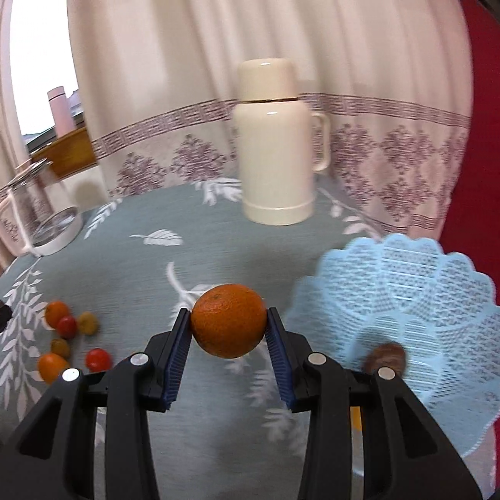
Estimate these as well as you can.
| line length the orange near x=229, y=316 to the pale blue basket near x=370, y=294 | 0.175 m |
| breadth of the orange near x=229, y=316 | 0.037 m |
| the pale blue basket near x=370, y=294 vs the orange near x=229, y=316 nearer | The orange |
